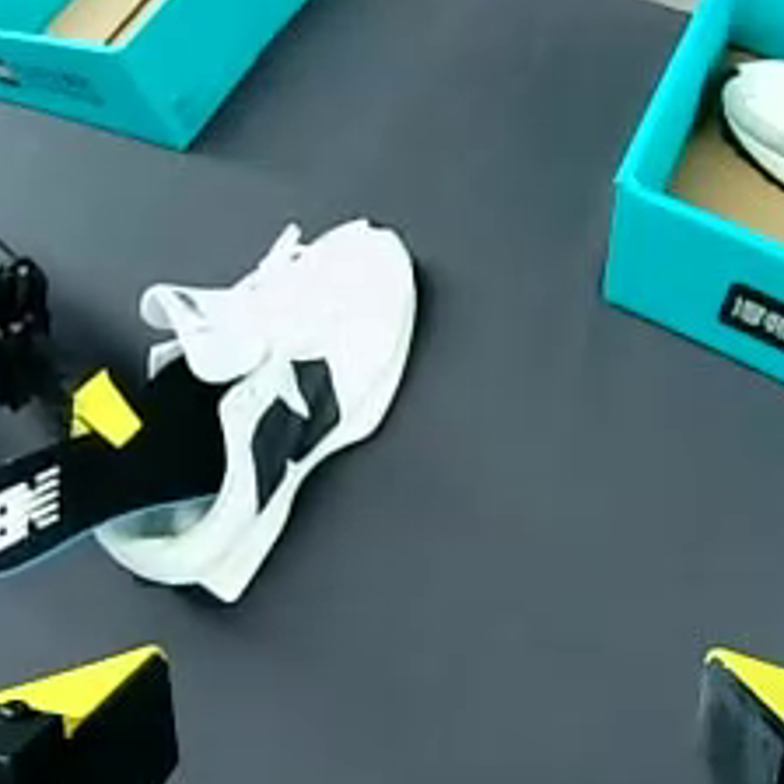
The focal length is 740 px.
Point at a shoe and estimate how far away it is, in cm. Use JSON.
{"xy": [302, 348], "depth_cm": 45.9}
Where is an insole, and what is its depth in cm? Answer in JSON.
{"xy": [47, 498], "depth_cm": 36.1}
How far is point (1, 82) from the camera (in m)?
0.662
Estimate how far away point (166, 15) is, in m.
0.523
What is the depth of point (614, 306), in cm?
51.7
